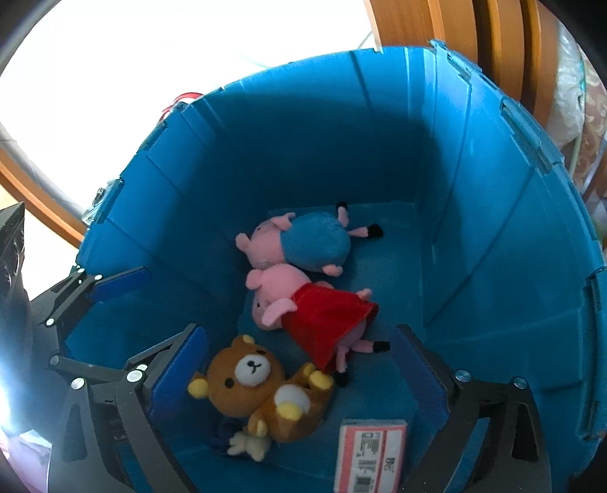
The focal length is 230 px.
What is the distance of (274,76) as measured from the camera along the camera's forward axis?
0.870 feet

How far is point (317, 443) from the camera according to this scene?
0.259 meters

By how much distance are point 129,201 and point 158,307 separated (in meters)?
0.133

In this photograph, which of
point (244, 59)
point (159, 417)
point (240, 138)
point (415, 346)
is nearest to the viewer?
point (159, 417)

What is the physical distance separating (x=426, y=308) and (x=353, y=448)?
204 mm

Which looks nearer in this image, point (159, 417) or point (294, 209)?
point (159, 417)

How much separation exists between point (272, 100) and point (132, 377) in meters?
0.375

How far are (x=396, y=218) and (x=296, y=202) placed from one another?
202mm

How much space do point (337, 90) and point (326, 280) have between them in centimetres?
29.7

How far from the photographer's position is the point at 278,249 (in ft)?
1.186

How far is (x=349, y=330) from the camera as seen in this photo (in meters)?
0.265

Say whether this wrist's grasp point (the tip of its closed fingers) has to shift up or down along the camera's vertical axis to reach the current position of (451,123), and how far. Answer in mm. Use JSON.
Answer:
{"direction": "up", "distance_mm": 173}

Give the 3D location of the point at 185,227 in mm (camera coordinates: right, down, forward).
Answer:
(-162, -42, 298)

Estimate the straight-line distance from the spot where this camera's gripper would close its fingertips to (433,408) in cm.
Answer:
8.4

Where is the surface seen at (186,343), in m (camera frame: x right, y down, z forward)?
(-0.050, 0.037, 0.088)

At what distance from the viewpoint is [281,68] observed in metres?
0.254

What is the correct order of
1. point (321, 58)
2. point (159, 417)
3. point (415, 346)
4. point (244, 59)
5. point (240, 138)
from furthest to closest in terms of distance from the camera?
1. point (244, 59)
2. point (240, 138)
3. point (321, 58)
4. point (415, 346)
5. point (159, 417)

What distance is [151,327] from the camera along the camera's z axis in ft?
0.752

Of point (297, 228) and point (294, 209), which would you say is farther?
point (294, 209)

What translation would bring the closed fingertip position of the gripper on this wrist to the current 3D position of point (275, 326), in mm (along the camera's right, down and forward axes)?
(-37, 61, 189)

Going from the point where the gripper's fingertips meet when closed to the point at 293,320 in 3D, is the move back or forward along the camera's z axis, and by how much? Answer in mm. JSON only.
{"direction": "forward", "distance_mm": 156}

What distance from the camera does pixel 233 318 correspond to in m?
0.373

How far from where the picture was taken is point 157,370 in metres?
0.068

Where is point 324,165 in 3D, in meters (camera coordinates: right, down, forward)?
(0.042, -0.165, 0.396)

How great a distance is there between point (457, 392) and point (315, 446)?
30.4cm

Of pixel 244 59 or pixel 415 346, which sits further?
pixel 244 59

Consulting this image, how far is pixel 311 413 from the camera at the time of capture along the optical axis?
23.5cm
